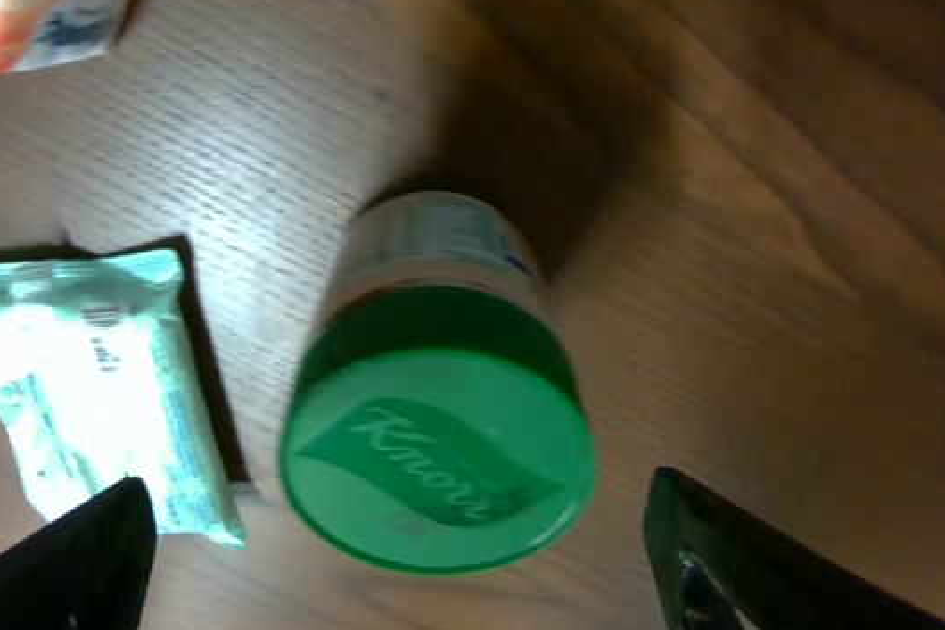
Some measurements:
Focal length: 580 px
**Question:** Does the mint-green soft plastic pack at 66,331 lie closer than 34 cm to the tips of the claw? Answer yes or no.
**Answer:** yes

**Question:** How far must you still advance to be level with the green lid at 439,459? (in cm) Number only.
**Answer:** 2.2

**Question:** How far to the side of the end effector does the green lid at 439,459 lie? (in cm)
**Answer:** right by 1.0

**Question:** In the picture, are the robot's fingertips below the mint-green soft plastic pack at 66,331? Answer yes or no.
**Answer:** yes

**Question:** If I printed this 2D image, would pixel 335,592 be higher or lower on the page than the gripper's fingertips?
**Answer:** lower

